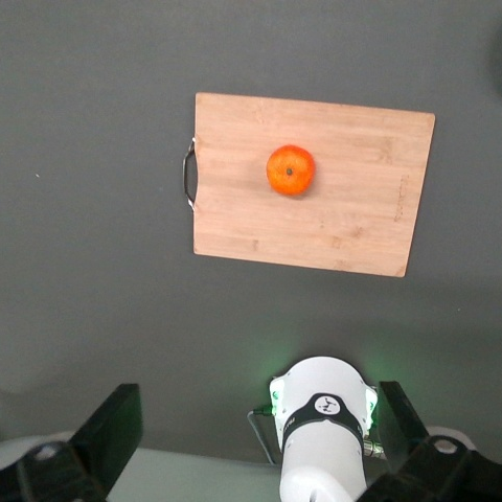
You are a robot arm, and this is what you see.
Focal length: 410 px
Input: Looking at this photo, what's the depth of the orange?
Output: 52.7 cm
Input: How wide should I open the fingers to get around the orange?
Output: 6.2 cm
